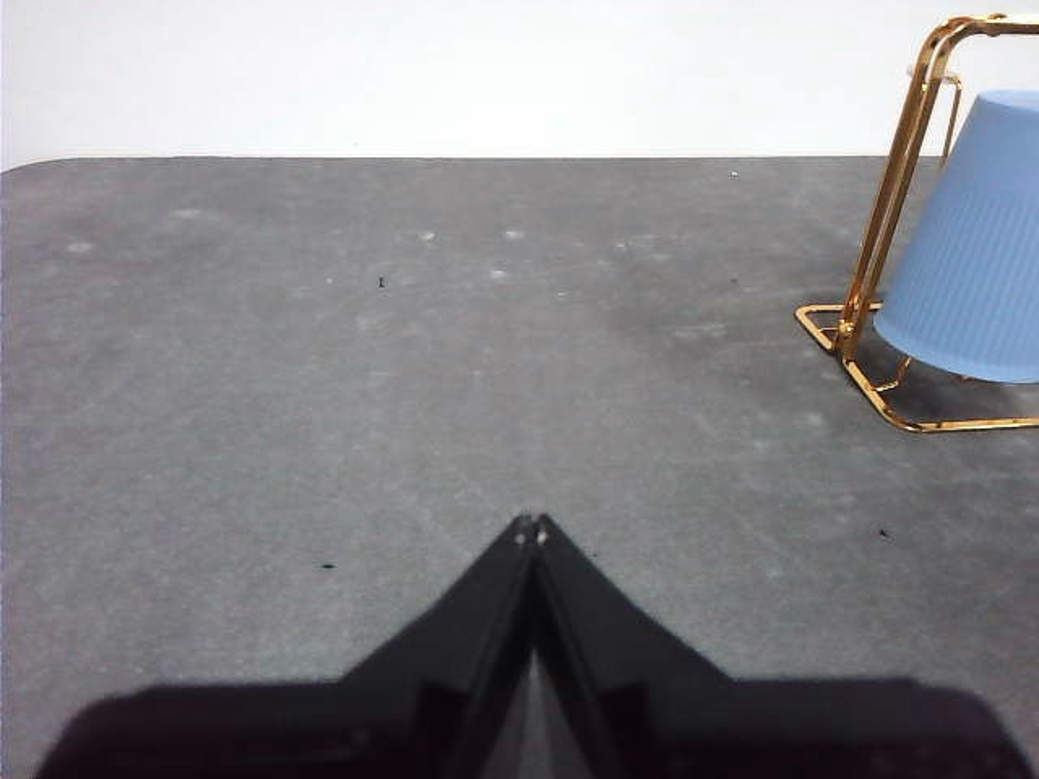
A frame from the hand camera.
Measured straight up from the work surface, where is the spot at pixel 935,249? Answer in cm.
8.8 centimeters

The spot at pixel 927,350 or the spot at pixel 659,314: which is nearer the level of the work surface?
the spot at pixel 659,314

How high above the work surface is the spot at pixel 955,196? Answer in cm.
11.0 centimeters

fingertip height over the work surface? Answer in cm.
11.4 centimeters

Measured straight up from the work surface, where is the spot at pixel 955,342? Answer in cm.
5.6 centimeters

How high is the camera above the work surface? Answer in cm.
21.0 centimeters

